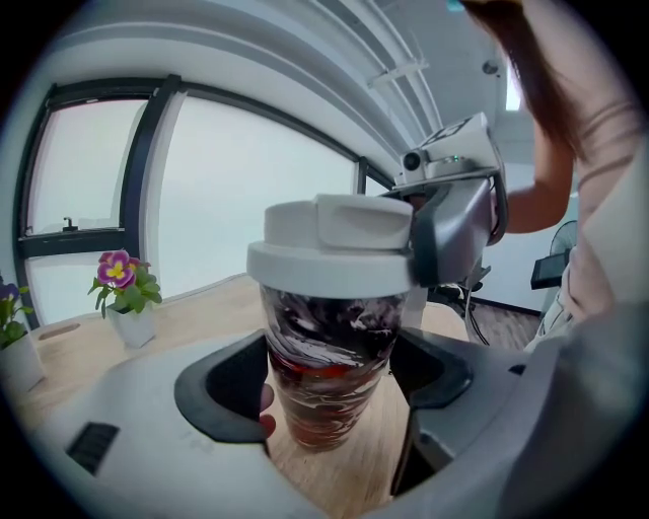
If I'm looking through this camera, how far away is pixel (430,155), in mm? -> 114 mm.
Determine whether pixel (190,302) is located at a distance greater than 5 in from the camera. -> Yes.
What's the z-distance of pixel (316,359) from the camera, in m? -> 0.070 m.
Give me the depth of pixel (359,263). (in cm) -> 5.8 cm.
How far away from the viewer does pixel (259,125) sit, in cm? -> 76.4 cm.
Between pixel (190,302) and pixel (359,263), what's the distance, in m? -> 0.455 m.
